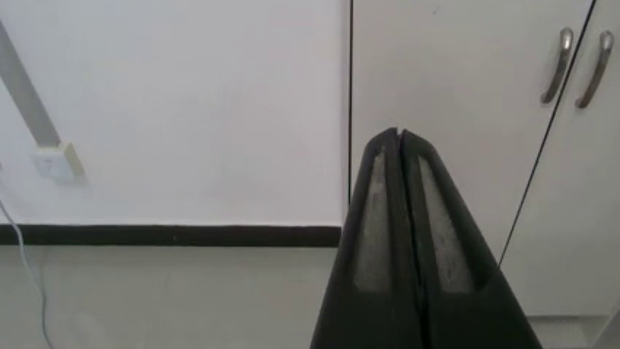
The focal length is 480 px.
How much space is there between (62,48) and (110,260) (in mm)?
495

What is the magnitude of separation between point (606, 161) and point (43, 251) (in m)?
1.131

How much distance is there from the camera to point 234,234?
1069mm

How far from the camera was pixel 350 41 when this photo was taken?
44.3 centimetres

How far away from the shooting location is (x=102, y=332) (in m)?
0.983

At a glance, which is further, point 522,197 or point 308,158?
point 308,158

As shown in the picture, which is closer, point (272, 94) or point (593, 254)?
point (593, 254)

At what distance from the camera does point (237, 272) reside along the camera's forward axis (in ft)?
3.447

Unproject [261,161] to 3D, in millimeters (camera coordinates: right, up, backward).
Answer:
(-90, 26, -927)

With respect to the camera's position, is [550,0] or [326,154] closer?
[550,0]

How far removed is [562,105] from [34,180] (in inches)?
37.91

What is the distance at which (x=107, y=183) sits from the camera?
3.245ft

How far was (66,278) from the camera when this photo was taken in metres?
1.071

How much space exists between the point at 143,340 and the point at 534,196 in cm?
77.2

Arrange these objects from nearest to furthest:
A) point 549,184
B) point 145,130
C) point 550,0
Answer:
point 550,0, point 549,184, point 145,130

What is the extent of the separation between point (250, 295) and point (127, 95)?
461 millimetres

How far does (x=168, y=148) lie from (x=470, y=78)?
0.616 meters

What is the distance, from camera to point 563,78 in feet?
1.555

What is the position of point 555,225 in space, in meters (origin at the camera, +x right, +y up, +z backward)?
(0.342, -0.072, -0.632)

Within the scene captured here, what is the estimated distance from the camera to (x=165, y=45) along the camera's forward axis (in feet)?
2.529

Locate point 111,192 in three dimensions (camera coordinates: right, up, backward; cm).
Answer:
(-39.7, -3.5, -100.5)

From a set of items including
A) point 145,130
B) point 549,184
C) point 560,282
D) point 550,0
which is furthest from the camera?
point 145,130

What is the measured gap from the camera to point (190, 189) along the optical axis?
0.991 metres
